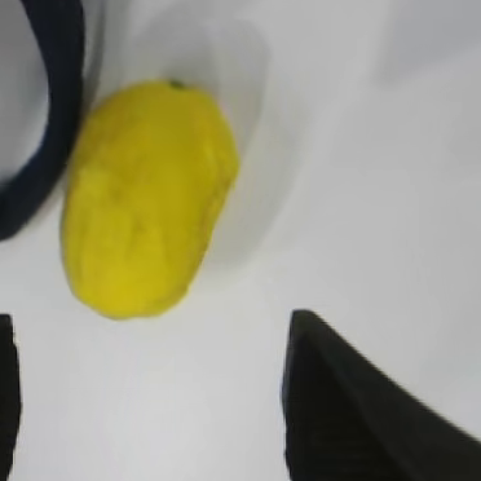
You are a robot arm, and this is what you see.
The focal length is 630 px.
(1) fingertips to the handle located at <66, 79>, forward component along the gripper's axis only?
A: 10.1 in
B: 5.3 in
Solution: B
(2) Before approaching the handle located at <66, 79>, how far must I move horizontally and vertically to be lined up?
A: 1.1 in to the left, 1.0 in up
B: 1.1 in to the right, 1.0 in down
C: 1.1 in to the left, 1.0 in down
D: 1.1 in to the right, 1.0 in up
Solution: A
